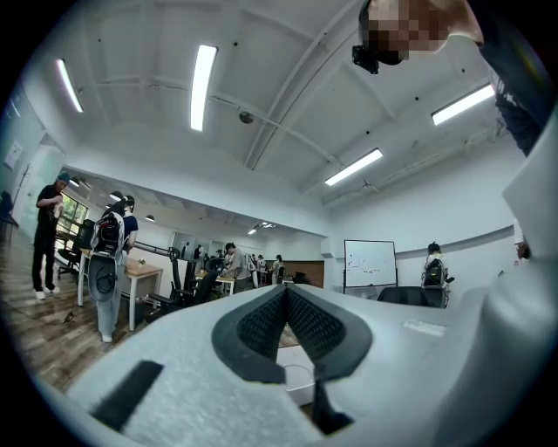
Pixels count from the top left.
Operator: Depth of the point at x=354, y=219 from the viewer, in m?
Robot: About 3.32 m
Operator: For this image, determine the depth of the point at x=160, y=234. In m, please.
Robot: About 4.07 m
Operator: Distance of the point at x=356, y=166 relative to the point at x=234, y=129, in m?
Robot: About 2.37 m
